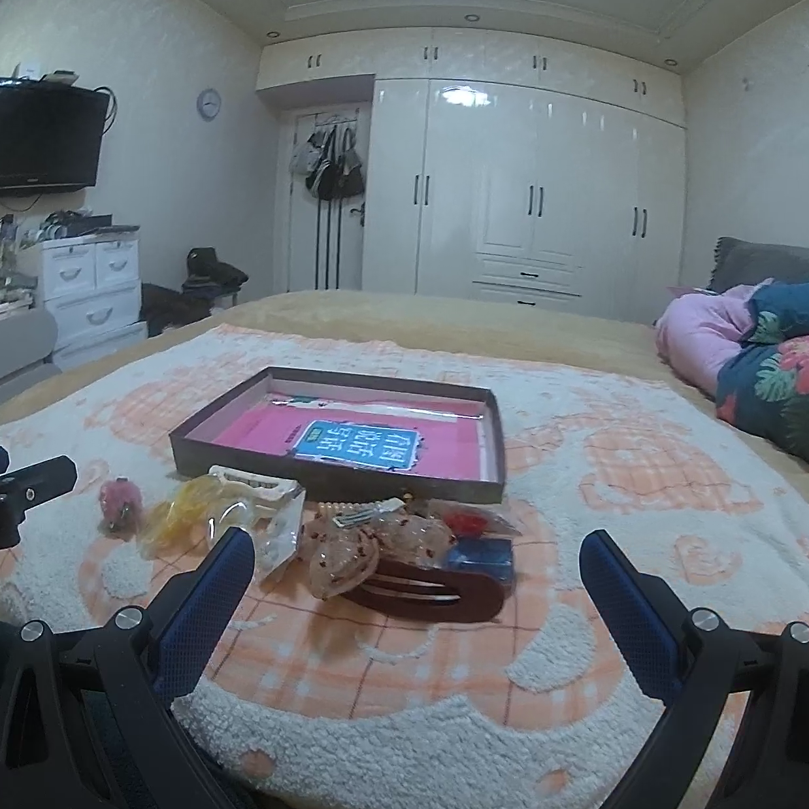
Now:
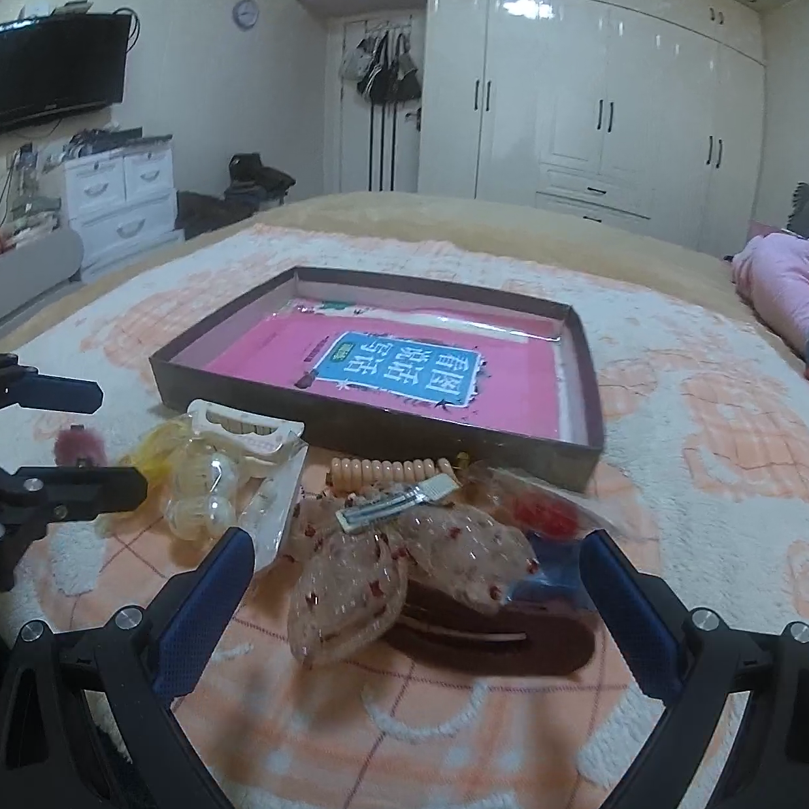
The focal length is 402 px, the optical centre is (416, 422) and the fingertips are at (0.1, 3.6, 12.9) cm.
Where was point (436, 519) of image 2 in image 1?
[392, 517]
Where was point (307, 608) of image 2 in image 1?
[321, 568]
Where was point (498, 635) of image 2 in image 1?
[442, 596]
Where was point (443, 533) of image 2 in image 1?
[397, 523]
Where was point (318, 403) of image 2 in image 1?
[304, 466]
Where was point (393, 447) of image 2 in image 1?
[360, 493]
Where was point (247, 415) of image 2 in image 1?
[255, 475]
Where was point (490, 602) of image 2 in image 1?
[430, 564]
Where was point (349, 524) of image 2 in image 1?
[341, 523]
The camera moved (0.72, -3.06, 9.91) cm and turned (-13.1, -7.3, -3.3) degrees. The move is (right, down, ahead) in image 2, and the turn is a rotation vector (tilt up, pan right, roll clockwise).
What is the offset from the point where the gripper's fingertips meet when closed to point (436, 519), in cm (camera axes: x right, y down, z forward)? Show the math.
Same point in image 1: (392, 517)
Lens distortion: small
With the camera's turn undone = (392, 517) rotated by (13.1, 7.3, 3.3) degrees = (441, 423)
Disparity in y = 423 - 519 = -96 px
Pixels from centre = 423 - 422 = 1 px
Depth = (focal length · move down - pixels from centre · move ahead) / disparity = (402 · (-3.06) - 1 · 9.91) / (-96) = (-1230.12 - 9.91) / (-96) = -1240.03 / (-96) = 12.9 cm
Right of the camera = (x - centre x) · depth / focal length = (436 - 416) · 12.9 / 402 = 0.6 cm
Down from the camera = (y - centre y) · depth / focal length = (519 - 422) · 12.9 / 402 = 3.1 cm
Offset = (right, down, depth) - fingertips = (0.6, 3.1, 12.9) - (0.1, 3.6, 12.9) = (0.5, -0.5, 0.0) cm
Between the fingers? yes
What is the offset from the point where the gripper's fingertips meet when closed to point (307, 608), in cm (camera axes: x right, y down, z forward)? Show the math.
Same point in image 1: (321, 568)
Lens distortion: noticeable, but triangulation still works here
With the camera's turn undone = (321, 568) rotated by (13.1, 7.3, 3.3) degrees = (372, 465)
Disparity in y = 465 - 608 = -143 px
Pixels from centre = 465 - 422 = 43 px
Depth = (focal length · move down - pixels from centre · move ahead) / disparity = (402 · (-3.06) - 43 · 9.91) / (-143) = (-1230.12 - 426.13) / (-143) = -1656.25 / (-143) = 11.6 cm
Right of the camera ≈ -3.5 cm
Down from the camera ≈ 6.0 cm
Offset = (right, down, depth) - fingertips = (-3.5, 6.0, 11.6) - (0.1, 3.6, 12.9) = (-3.6, 2.4, -1.3) cm
Between the fingers? no
